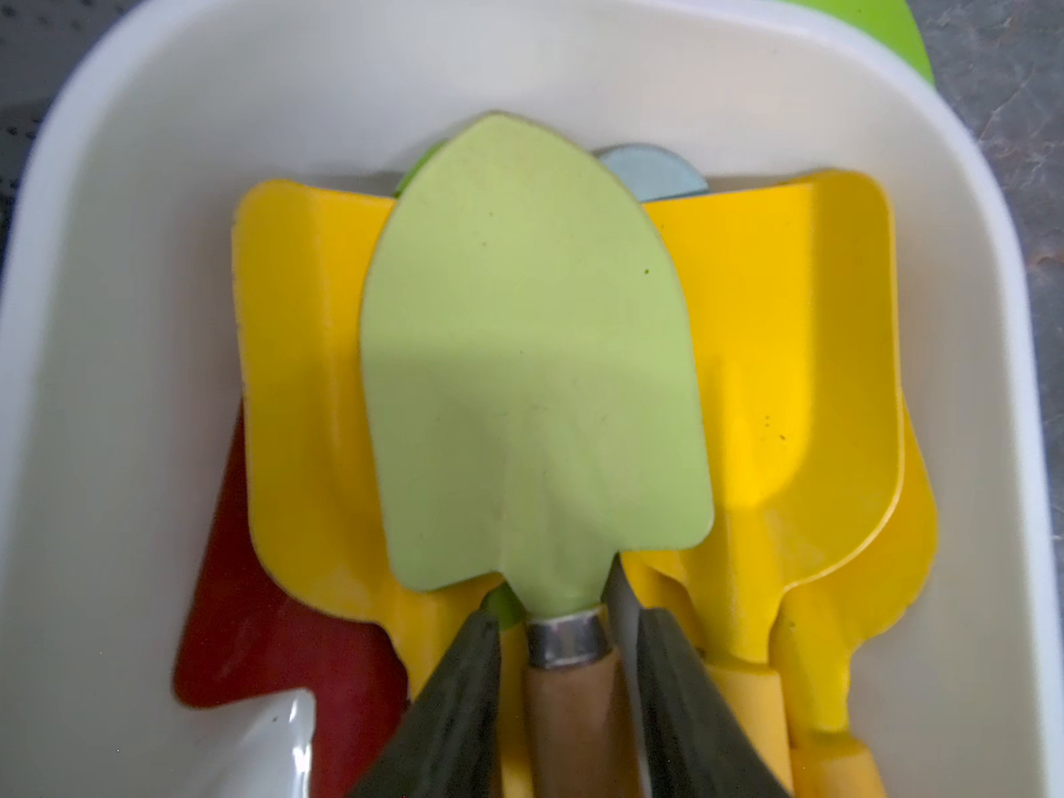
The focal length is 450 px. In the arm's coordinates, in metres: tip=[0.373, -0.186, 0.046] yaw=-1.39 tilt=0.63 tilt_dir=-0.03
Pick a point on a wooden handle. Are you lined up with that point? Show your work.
Wooden handle: pixel (578, 702)
Going straight down, the gripper lands at: (561, 638)
Gap right in the picture ≈ 0.002 m
Gap up in the picture ≈ -0.007 m
Picture right, in the arm's axes = (cos(yaw), sin(yaw)) = (cos(-1.39), sin(-1.39)) = (0.180, -0.984)
Picture up, in the arm's axes = (-sin(yaw), cos(yaw)) = (0.984, 0.180)
Move = gap right · picture right + gap up · picture up = 0.002 · (0.180, -0.984) + (-0.007) · (0.984, 0.180) = (-0.007, -0.003) m
Target = tip + move = (0.373, -0.186) + (-0.007, -0.003) = (0.366, -0.189) m
Distance to move = √((-0.007)² + (-0.003)²) = 0.008 m
Lined up (within 0.02 m)? 0.008 < 0.02, so yes
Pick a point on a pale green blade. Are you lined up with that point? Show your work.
Pale green blade: pixel (534, 400)
Going straight down, the gripper lands at: (561, 638)
Gap right in the picture ≈ -0.007 m
Gap up in the picture ≈ 0.046 m
Picture right, in the arm's axes = (cos(yaw), sin(yaw)) = (cos(-1.39), sin(-1.39)) = (0.180, -0.984)
Picture up, in the arm's axes = (-sin(yaw), cos(yaw)) = (0.984, 0.180)
Move = gap right · picture right + gap up · picture up = -0.007 · (0.180, -0.984) + 0.046 · (0.984, 0.180) = (0.044, 0.015) m
Target = tip + move = (0.373, -0.186) + (0.044, 0.015) = (0.417, -0.171) m
Distance to move = √(0.044² + 0.015²) = 0.046 m
Lined up (within 0.02 m)? 0.046 ≥ 0.02, so no
